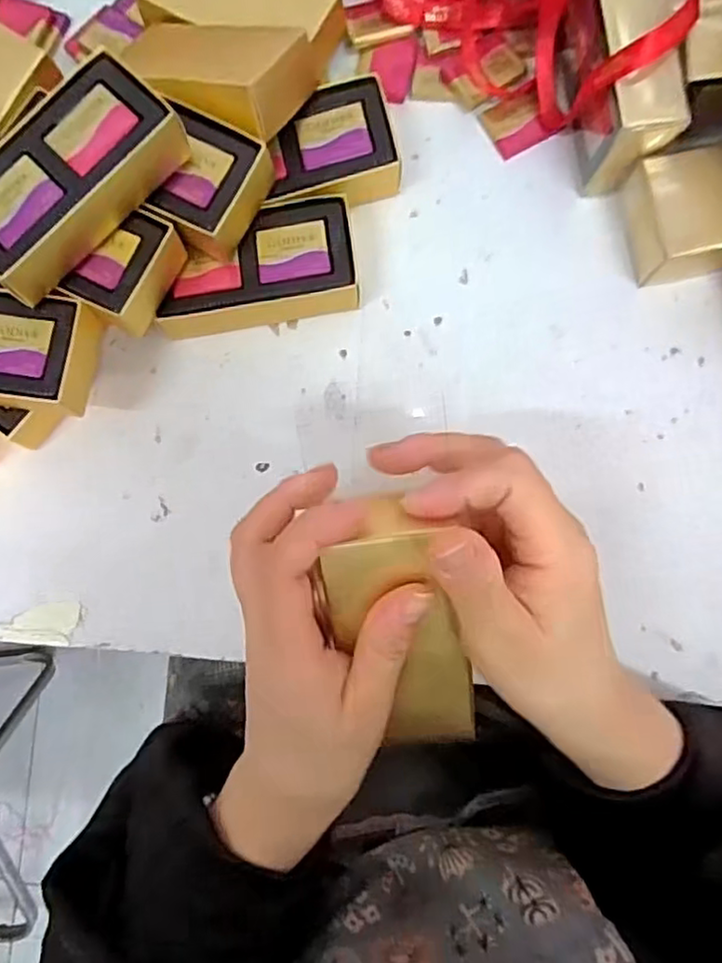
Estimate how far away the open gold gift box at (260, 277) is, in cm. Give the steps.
Edges: (156, 311), (355, 270)
Physical size ≈ 11.6 cm
Size in pixels = √((355 - 156)² + (311 - 270)²) = 203 px
Focal length ≈ 640 px
Distance from the camera = focal length · physical size / size in pixels = 640 · 11.6 / 203 = 36.6 cm
